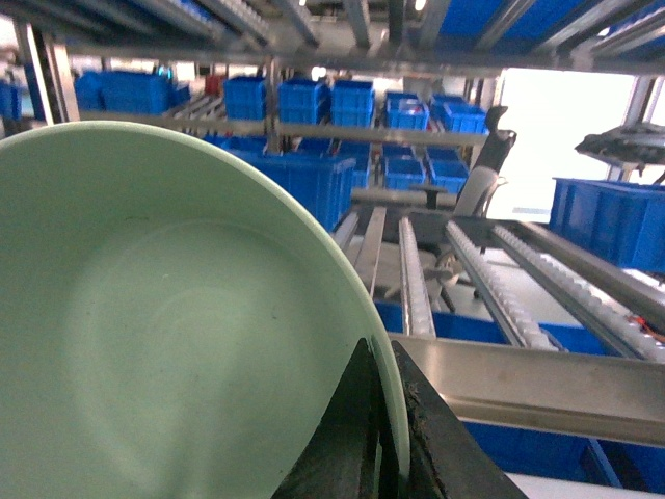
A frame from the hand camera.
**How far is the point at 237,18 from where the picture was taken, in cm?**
100.2 cm, roughly.

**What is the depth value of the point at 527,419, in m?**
I'd say 0.504 m.

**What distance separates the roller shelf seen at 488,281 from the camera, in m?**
Roughly 0.739 m.

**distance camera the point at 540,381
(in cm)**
Looks like 48.7 cm.

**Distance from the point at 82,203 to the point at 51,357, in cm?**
Approximately 5.2 cm.

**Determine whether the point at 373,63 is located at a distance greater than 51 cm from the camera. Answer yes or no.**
Yes

